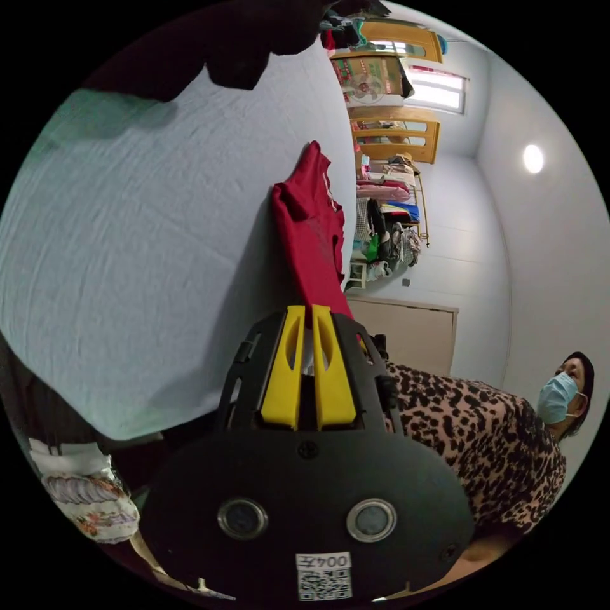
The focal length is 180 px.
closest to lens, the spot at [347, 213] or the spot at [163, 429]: The spot at [163, 429].
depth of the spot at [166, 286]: 12 cm.
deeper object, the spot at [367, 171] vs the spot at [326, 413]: The spot at [367, 171].
